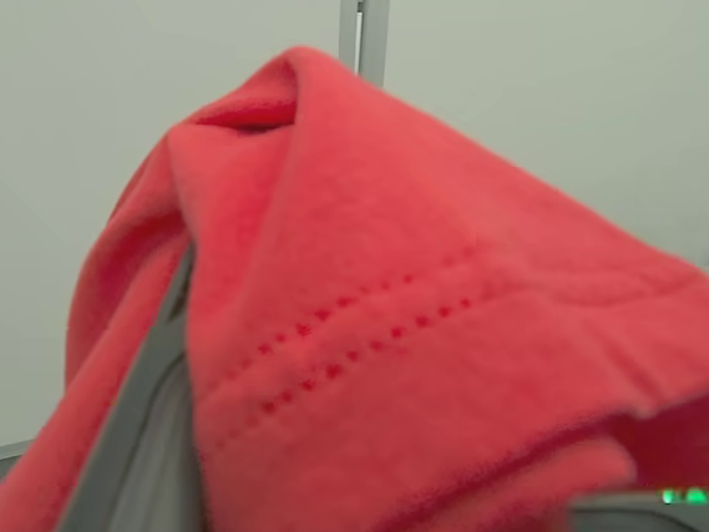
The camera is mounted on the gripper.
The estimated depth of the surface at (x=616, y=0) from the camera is 112.0 cm.
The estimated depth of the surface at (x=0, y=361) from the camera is 75.2 cm.
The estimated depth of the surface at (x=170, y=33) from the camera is 72.6 cm.
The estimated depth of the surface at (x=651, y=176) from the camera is 133.1 cm.
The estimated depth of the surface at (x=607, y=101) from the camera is 119.1 cm.
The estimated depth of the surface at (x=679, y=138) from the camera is 133.8 cm.
